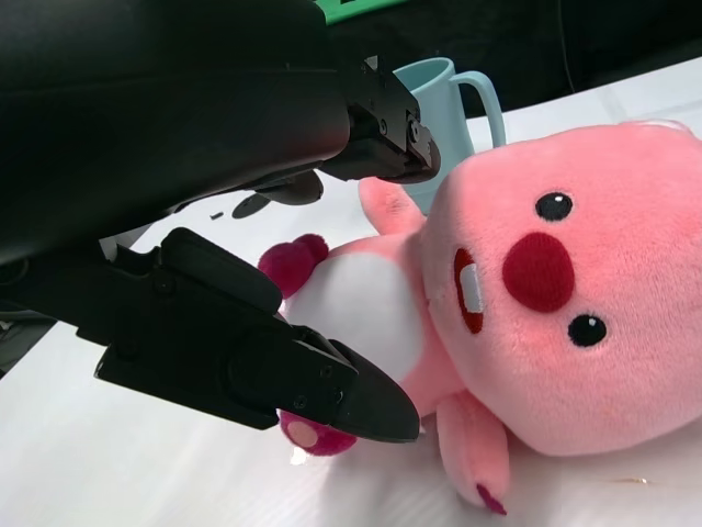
Input: What's the camera's distance to the point at (637,83)? Use a full sentence.
Output: Measured from the camera, the point at (637,83) is 0.385 m away.
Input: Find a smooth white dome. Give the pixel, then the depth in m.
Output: I don't see any smooth white dome in this image.
Input: depth from camera for the point at (520,340)
Use a full sentence.
Output: The camera depth at the point at (520,340) is 0.132 m.
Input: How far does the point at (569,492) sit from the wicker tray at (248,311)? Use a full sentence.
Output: I'd need a view that shows the wicker tray, and this one doesn't.
Input: Give the pixel coordinates of the doll.
Output: (550,318)
